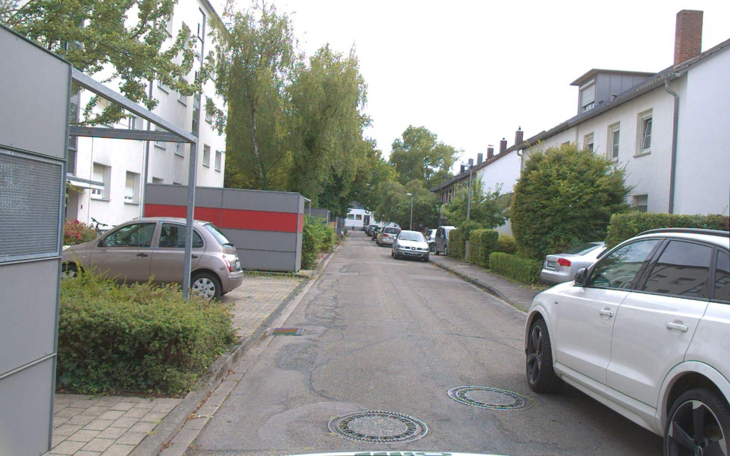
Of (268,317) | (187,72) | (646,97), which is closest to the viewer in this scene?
(187,72)

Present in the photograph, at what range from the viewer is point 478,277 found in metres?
19.7

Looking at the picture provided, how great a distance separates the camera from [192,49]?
6.60 m

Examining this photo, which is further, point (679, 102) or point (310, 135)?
point (310, 135)

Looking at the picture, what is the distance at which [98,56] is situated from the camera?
23.0ft

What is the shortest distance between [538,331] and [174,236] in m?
8.54

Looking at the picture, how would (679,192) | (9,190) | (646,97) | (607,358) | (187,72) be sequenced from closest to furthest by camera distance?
(9,190), (607,358), (187,72), (679,192), (646,97)

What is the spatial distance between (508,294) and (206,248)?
805 centimetres

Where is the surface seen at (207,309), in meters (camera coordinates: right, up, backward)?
(-1.62, -0.80, -6.06)

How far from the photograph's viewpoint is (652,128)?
773 inches

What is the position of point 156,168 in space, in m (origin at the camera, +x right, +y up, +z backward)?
(-10.58, 2.63, -30.24)

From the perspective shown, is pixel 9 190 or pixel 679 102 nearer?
pixel 9 190

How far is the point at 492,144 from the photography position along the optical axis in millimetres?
62433

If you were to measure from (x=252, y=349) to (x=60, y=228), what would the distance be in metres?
4.28

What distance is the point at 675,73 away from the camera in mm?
17641

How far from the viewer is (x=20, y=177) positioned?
10.0 ft

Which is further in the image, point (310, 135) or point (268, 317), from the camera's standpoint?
point (310, 135)

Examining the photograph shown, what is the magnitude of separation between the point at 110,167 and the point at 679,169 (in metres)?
20.8

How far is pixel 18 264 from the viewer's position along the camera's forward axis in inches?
121

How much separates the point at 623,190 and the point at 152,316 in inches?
624

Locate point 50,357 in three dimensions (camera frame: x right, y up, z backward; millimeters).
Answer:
(-1797, -712, -3439)

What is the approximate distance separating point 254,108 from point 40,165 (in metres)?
31.4

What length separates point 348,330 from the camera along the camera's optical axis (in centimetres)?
886
